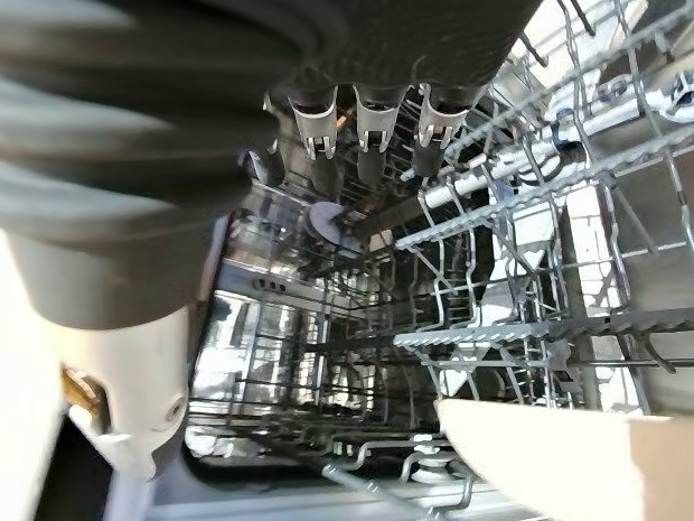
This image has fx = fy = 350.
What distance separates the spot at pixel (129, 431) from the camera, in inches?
approx. 2.8 in
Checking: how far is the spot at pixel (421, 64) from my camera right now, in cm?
approx. 7.8 cm
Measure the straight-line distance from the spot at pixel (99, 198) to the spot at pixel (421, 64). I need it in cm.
approx. 6.7 cm
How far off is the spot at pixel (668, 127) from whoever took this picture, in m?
approx. 0.233 m
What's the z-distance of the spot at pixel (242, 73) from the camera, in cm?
approx. 4.9 cm
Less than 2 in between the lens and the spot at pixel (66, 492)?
no
